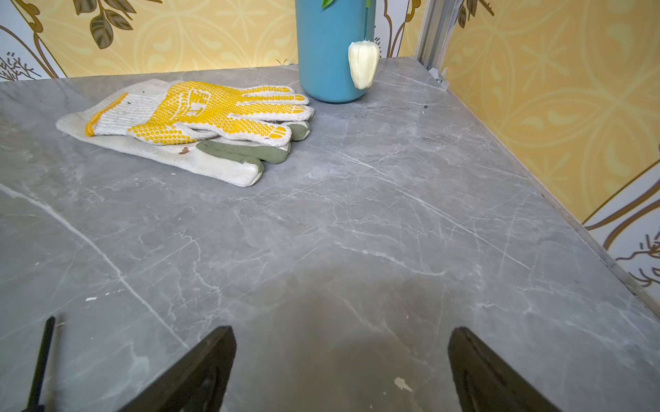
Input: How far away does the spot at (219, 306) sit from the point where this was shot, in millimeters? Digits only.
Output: 159
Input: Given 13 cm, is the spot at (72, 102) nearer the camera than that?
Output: No
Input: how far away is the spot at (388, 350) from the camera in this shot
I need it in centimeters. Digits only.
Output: 14.6
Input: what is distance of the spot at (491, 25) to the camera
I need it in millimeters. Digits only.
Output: 345
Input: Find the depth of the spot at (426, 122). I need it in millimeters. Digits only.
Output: 299
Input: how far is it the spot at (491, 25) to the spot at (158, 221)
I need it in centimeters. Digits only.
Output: 48.9
